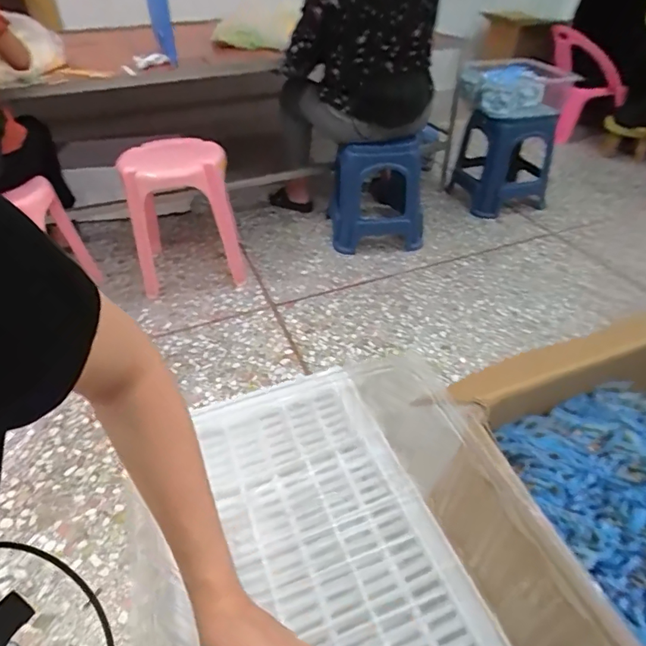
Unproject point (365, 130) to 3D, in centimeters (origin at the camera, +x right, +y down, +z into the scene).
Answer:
(13.5, -61.2, 144.7)

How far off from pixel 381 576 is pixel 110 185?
68.86 inches

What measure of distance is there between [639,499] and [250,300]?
1222 millimetres

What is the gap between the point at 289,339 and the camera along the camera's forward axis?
1.391 meters

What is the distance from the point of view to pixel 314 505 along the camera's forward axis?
568 millimetres

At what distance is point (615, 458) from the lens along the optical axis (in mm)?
547

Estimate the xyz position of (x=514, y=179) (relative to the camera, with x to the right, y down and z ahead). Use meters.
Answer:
(0.874, -0.657, 2.082)

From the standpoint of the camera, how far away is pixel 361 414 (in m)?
0.659

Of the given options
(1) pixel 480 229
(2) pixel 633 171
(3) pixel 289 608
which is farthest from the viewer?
(2) pixel 633 171

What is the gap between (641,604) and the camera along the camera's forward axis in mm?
442

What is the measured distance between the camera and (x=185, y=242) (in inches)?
72.84

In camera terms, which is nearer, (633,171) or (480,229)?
(480,229)

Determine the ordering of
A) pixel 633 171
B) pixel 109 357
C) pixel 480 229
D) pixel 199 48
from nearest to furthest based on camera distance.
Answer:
1. pixel 109 357
2. pixel 199 48
3. pixel 480 229
4. pixel 633 171

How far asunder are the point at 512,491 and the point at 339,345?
3.107ft

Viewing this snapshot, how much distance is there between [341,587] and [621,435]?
1.271 feet

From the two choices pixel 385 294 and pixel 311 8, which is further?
pixel 385 294

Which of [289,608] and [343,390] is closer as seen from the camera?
[289,608]

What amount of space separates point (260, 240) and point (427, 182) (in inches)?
30.50

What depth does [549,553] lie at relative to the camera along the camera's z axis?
1.277ft

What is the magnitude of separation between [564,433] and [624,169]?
2.281m

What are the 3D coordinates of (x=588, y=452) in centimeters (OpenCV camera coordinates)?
(32.3, 15.8, 55.4)

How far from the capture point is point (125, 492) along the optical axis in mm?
1023

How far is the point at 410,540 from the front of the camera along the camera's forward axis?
53.0 cm
